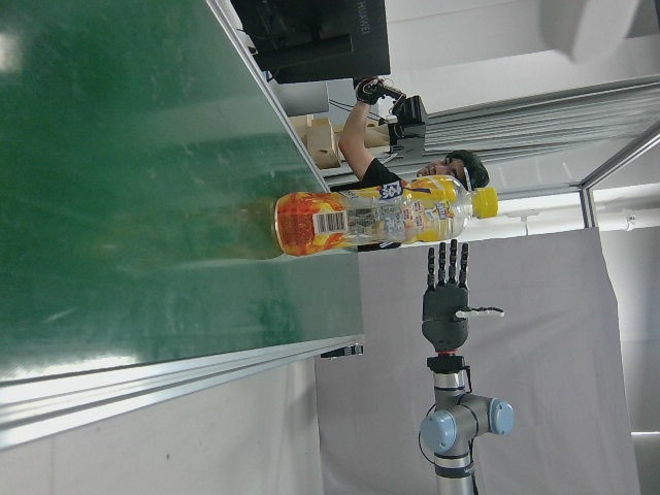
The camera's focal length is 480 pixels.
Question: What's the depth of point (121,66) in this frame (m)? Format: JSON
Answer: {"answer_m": 0.23}

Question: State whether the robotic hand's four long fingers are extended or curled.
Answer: Extended

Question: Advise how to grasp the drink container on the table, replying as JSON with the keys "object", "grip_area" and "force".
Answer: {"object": "plastic bottle", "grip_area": "middle of the body", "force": "gentle"}

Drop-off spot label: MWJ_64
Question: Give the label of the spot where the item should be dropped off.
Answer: MWJ_64

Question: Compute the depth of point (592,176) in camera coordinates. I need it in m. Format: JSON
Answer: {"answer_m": 1.42}

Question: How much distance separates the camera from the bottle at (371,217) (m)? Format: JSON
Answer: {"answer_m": 0.49}

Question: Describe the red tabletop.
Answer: The tabletop is actually green, with a glossy surface that shows reflections.

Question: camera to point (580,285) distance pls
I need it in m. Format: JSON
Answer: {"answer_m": 1.45}

